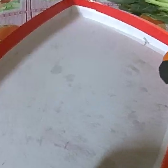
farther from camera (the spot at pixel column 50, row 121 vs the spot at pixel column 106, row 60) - the spot at pixel column 106, row 60
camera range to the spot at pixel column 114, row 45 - 8.9 inches
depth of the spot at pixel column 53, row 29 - 9.3 inches
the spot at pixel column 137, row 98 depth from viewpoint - 6.9 inches
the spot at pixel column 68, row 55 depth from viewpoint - 8.2 inches
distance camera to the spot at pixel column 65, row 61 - 7.9 inches
